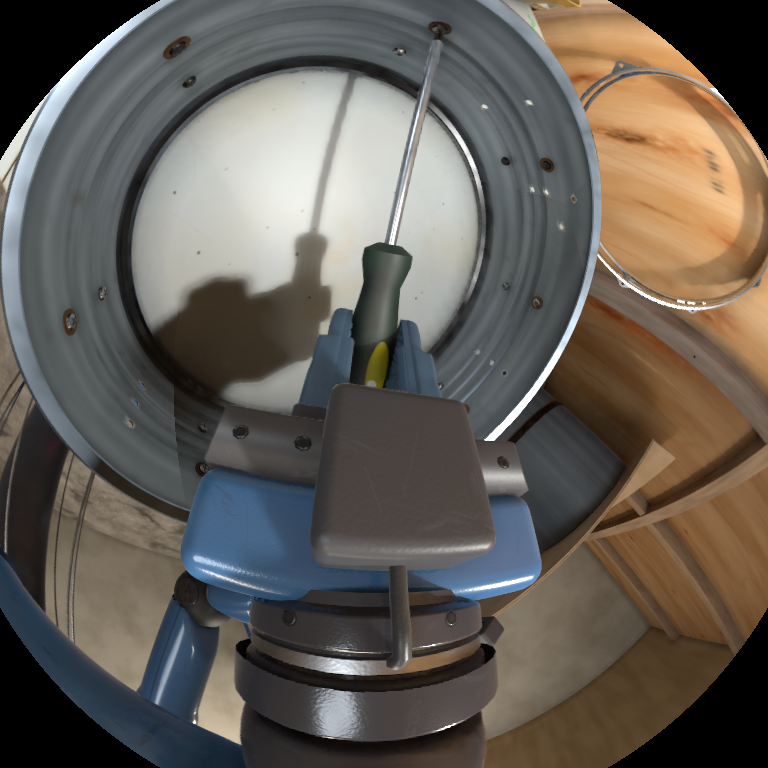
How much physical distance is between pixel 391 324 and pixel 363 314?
0.015m

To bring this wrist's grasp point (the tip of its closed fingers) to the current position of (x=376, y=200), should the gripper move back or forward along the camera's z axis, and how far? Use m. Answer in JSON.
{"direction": "forward", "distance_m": 0.035}

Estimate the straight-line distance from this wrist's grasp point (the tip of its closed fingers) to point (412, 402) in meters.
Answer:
0.105

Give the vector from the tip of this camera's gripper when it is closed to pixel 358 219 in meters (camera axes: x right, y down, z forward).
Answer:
(-0.015, -0.109, 0.040)

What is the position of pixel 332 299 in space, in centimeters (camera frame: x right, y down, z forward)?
(-4.7, -7.6, 23.1)

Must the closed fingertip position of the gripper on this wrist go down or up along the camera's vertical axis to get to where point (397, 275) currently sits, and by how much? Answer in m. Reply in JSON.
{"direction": "up", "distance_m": 0.023}

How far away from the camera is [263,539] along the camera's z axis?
46 mm

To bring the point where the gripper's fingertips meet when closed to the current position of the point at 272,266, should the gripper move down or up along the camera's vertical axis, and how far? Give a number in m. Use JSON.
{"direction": "up", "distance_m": 0.064}

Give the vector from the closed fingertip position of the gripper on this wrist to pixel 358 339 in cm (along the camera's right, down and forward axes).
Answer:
(-0.6, 0.6, -1.8)

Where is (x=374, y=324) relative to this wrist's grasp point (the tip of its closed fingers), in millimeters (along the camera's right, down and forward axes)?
(2, -1, -23)

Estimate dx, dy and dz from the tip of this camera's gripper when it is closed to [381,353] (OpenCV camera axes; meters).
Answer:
(0.006, 0.013, -0.016)

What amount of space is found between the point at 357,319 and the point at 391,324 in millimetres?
18

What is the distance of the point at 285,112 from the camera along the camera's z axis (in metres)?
0.112

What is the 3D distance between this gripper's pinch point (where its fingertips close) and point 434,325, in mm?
173

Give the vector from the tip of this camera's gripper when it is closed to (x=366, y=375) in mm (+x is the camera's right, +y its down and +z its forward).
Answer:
(-3, 25, -10)

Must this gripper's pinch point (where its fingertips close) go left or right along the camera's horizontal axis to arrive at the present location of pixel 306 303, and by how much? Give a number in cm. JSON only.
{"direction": "left", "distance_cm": 6.1}

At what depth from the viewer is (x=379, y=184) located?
182mm

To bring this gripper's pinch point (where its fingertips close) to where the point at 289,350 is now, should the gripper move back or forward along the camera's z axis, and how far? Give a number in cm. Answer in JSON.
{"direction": "forward", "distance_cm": 8.5}

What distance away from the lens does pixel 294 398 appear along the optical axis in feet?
0.906

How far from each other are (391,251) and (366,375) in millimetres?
66
